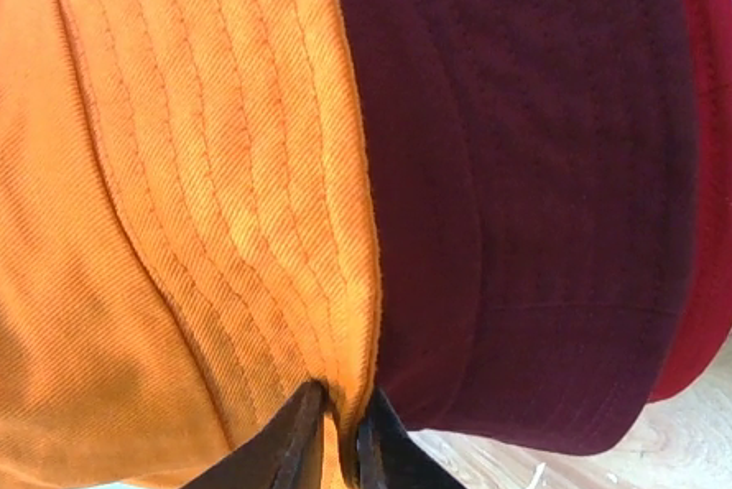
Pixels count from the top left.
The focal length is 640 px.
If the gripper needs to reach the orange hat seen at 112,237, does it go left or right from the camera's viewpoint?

left

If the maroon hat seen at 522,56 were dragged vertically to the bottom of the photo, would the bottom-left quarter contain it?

no

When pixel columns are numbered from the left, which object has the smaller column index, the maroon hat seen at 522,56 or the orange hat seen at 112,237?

the orange hat

